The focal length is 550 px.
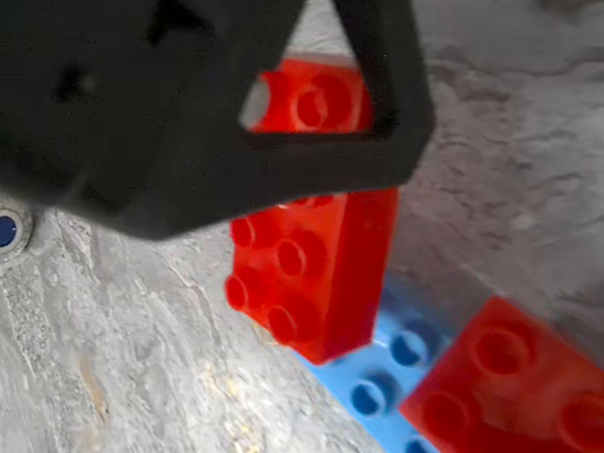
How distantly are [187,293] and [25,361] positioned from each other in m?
0.109

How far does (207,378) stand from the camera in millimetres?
200

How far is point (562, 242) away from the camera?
6.49 inches

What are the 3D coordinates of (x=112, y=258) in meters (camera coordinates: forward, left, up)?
(0.225, 0.080, -0.014)

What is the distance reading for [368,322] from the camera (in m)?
0.145

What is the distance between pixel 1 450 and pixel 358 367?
0.201 metres

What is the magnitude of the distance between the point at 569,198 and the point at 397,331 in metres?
0.051

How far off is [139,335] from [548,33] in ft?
0.523

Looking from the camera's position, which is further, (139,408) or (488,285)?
(139,408)

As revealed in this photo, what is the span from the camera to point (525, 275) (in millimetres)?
167

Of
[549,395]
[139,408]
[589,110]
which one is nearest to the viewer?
[549,395]

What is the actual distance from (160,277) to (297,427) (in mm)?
71

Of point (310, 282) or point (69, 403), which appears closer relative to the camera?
point (310, 282)

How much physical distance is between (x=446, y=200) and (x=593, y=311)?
3.9 cm

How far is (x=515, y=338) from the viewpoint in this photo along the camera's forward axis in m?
0.128

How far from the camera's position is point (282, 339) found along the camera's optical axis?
0.139 metres

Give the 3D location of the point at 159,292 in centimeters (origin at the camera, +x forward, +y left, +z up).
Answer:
(21.2, 5.6, -2.5)

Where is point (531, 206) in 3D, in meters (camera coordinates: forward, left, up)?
(0.168, -0.054, 0.005)

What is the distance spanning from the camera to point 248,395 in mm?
193

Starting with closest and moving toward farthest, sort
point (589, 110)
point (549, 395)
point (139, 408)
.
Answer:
point (549, 395) → point (589, 110) → point (139, 408)

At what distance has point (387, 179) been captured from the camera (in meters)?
0.125

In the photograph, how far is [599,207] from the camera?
0.163 m

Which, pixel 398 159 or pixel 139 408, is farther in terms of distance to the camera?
pixel 139 408
